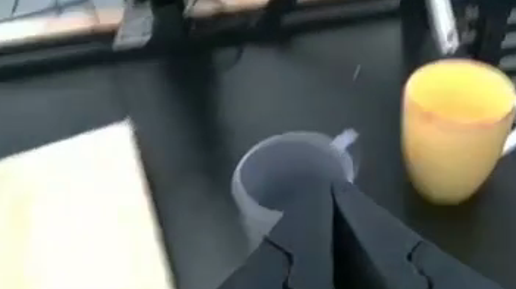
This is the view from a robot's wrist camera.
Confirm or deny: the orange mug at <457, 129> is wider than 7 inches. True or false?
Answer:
false
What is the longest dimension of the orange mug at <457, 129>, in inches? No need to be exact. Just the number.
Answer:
5
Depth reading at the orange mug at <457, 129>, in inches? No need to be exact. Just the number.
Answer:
14
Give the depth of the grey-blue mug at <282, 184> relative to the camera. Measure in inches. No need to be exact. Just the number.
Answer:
16
